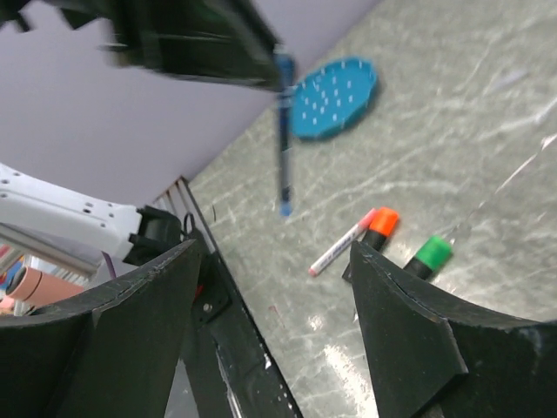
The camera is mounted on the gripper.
Compared with the thin blue pen at [285, 61], is the green pen cap at [436, 252] on the right or the left in the picture?

Right

In the camera view, which horizontal direction from the orange-ended black marker at [379, 230] is the gripper in?

Left

Looking at this photo, which direction (right or left) should the gripper shift to line up with the white pen at [362, 225]?

Right

Moving the thin blue pen at [285, 61] so it sits at the green pen cap at [436, 252]: farther from the camera, or closer to the camera?

Farther

Take the green pen cap at [436, 252] as the reference point: in the frame, is the thin blue pen at [285, 61] up or down from it?

Up

i'm wondering: would 300 mm forward leave the fingertips short of the orange-ended black marker at [379, 230]? (yes/no)

No

In the image, is the white pen at [362, 225] down or up with respect to the thin blue pen at [285, 61]?

Down

